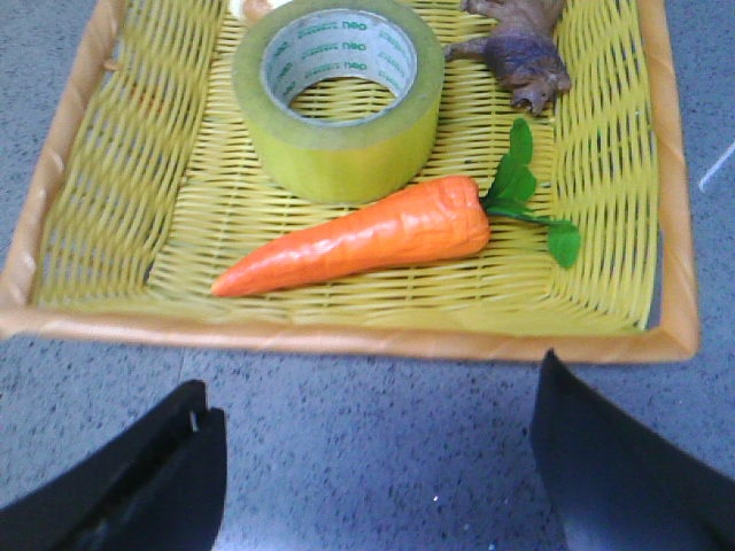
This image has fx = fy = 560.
The brown toy animal located at <519, 52> within 200 millimeters of the fingers' ends? Yes or no? -> no
The tape located at <307, 43> within 600 millimeters of the fingers' ends? Yes or no? -> yes
The orange toy carrot located at <434, 218> within 400 millimeters of the fingers' ends? Yes or no? -> yes
The yellow basket located at <152, 194> within 500 millimeters of the fingers' ends? Yes or no? -> yes
